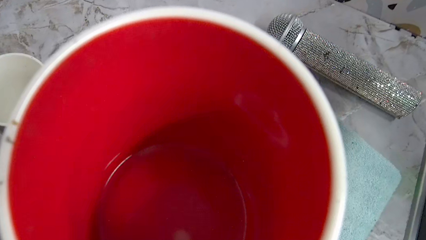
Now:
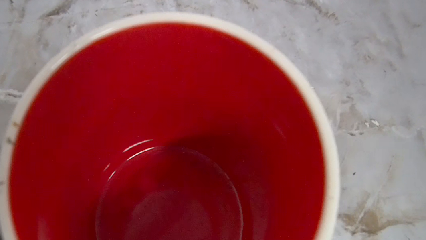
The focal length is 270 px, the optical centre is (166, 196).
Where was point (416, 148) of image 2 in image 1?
hidden
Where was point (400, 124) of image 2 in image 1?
hidden
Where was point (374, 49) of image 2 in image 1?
hidden
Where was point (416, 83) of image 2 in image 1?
hidden
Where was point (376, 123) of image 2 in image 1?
hidden
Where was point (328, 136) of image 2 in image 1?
moved
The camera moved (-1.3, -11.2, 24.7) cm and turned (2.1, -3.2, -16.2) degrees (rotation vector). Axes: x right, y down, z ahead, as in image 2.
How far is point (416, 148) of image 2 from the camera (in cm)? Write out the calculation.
Same point in image 1: hidden, so can't triangulate
Depth by eye ≈ 17.2 cm
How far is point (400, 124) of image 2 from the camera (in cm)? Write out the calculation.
Same point in image 1: hidden, so can't triangulate
Depth by eye ≈ 17.6 cm
